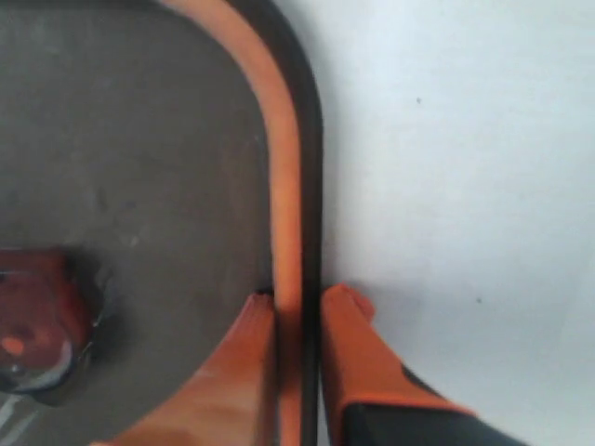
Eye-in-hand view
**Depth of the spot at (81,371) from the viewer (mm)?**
125mm.

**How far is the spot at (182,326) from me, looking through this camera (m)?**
0.119m.

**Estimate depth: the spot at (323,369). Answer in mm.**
113mm.

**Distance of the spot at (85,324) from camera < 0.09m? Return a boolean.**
False

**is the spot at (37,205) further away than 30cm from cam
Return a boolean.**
False

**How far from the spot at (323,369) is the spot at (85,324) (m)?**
0.061m.

